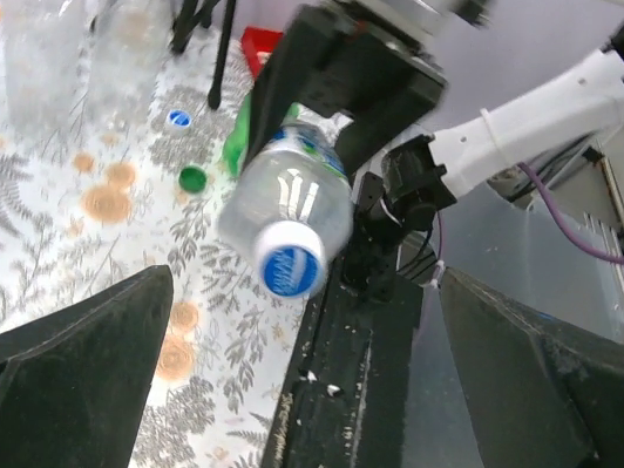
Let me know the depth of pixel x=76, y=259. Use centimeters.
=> About 42.3 centimeters.
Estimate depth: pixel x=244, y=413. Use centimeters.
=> About 42.1 centimeters.
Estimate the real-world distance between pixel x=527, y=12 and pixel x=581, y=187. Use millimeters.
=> About 2467 millimeters.
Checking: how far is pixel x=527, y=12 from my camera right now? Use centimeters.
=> About 65.3 centimeters.
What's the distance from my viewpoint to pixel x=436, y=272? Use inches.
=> About 24.9 inches.
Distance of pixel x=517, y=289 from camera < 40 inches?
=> Yes.
